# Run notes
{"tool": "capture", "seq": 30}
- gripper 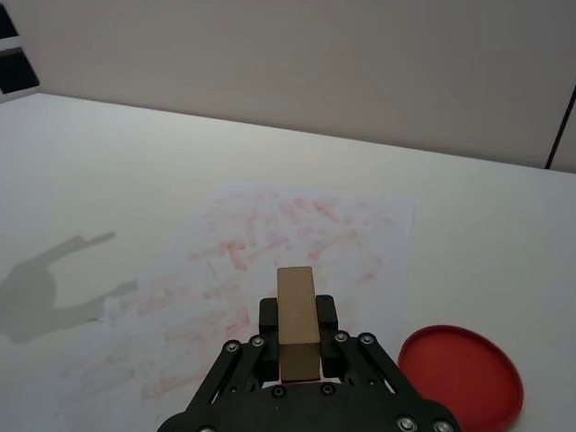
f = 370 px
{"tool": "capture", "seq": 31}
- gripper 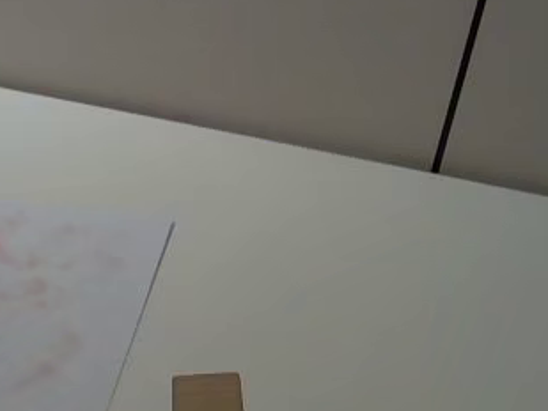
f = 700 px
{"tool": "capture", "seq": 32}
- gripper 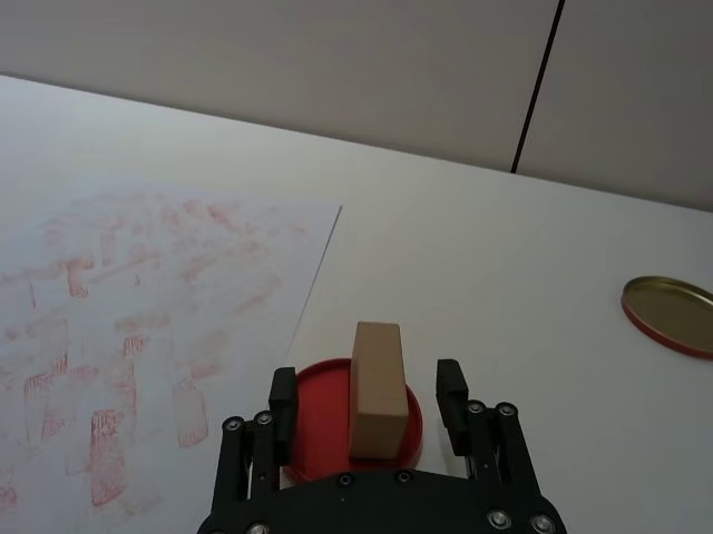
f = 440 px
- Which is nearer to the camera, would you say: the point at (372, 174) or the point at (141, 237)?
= point at (141, 237)
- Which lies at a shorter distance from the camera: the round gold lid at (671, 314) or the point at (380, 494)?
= point at (380, 494)
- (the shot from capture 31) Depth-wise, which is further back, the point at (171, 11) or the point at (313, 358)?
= point at (171, 11)
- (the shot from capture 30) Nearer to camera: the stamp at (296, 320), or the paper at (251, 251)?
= stamp
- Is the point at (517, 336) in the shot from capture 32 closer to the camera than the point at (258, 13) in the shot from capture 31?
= yes
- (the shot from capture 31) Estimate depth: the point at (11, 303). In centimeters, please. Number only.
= 28.4
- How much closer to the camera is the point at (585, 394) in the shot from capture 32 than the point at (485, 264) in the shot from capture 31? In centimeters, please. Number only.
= 13.5
